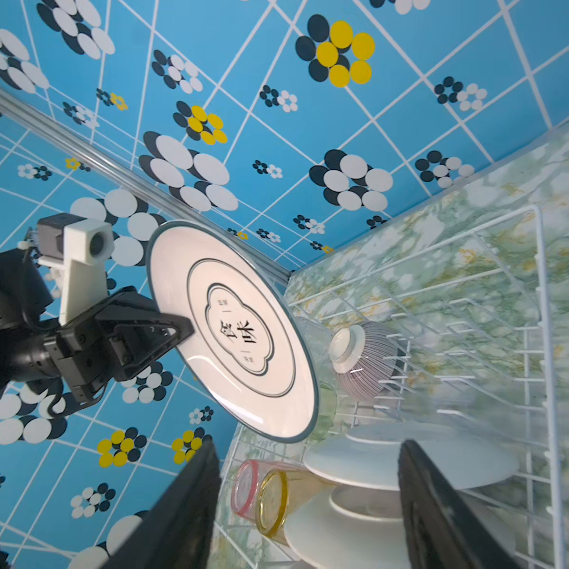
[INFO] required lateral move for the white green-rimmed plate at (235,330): Left.
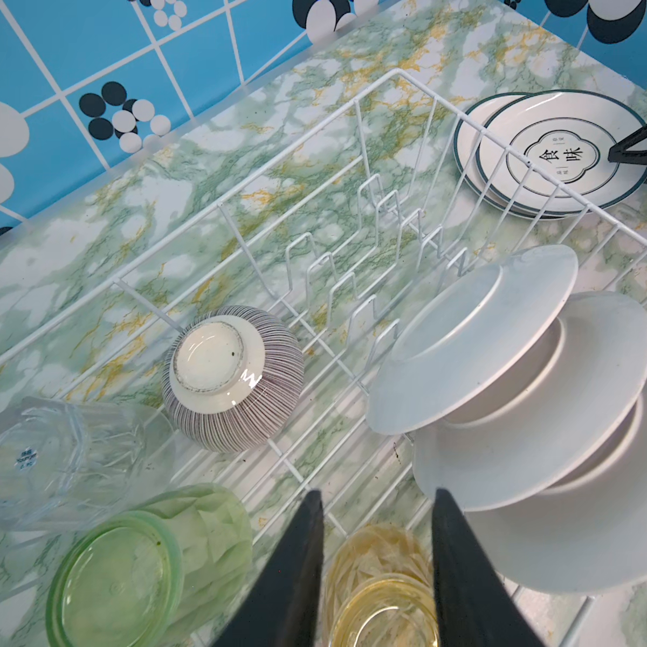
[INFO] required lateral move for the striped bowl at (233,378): Left.
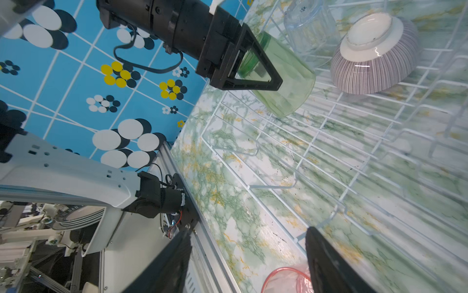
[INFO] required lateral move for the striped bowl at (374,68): Right.
